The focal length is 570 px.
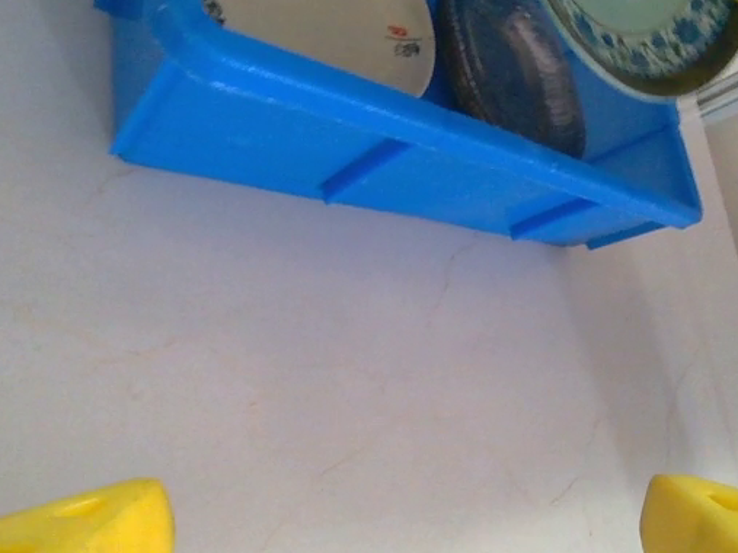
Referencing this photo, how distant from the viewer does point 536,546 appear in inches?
12.72

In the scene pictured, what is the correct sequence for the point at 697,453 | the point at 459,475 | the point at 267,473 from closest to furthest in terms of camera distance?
1. the point at 267,473
2. the point at 459,475
3. the point at 697,453

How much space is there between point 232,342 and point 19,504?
9.2cm

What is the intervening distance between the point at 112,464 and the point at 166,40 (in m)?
0.14

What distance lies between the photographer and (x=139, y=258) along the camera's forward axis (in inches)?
9.02

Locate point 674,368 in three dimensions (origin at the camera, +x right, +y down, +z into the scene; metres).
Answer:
(0.278, 0.084, 0.502)

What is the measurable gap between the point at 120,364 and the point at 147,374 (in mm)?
11

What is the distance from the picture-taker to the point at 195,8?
160 millimetres

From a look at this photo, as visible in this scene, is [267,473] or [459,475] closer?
[267,473]

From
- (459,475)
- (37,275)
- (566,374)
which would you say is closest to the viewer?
(37,275)

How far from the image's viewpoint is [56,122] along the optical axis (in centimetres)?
22.5

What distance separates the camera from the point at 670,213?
1.121 feet

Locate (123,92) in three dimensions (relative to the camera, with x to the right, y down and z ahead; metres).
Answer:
(-0.094, -0.070, 0.224)

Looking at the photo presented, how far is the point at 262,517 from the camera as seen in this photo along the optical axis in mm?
229

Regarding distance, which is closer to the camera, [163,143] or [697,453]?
[163,143]

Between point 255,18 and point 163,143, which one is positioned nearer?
point 163,143

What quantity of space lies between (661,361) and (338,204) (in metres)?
0.35

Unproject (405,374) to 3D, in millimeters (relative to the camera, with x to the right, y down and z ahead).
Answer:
(19, 52, 299)

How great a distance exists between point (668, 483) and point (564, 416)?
1.024ft

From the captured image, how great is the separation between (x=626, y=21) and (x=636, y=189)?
5.20 inches

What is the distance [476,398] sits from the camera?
327 millimetres

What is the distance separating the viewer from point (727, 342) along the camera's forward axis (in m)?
0.60

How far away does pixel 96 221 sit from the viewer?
8.79 inches
